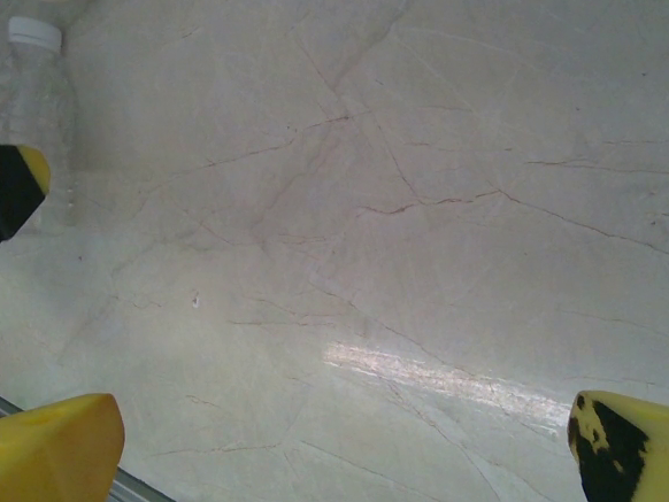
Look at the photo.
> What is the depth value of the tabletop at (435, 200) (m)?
0.206 metres.
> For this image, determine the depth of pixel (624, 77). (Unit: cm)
16.2 centimetres.
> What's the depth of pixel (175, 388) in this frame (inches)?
12.8 inches.
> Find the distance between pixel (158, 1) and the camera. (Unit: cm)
28.2 centimetres.
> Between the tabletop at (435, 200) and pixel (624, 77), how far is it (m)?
0.085 metres.
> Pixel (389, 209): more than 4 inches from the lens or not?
Yes.
